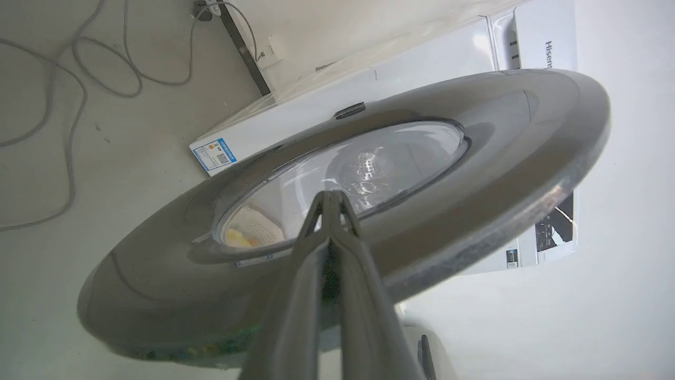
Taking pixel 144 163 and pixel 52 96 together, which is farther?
pixel 144 163

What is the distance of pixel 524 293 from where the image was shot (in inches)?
50.35

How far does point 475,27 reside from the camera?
43.5cm

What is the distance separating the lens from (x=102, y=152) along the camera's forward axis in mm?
517

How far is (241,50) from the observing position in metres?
1.020

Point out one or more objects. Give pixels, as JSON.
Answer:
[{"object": "window", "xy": [369, 163]}, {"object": "washing machine door", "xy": [501, 159]}]

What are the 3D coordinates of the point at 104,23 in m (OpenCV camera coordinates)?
(-0.543, -0.380, 0.572)

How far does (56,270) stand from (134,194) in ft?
0.632

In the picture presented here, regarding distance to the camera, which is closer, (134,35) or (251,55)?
(134,35)

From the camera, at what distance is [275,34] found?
97.7 cm

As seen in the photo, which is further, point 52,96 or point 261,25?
point 261,25

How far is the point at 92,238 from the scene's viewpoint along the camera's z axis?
0.471m

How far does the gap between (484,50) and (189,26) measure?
85.7 cm

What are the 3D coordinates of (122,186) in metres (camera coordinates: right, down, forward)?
(-0.454, 0.004, 0.538)

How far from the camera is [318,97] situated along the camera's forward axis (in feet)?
1.782

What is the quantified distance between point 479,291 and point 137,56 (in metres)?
1.698

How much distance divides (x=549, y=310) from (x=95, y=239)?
1845 millimetres

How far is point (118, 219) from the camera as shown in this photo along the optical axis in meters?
0.518
